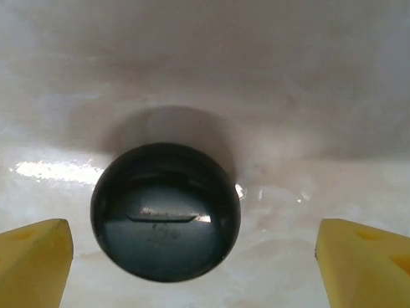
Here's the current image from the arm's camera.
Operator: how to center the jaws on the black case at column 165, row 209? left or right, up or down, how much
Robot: Left by 0.009 meters and up by 0.002 meters.
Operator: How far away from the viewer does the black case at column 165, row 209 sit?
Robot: 0.100 meters.
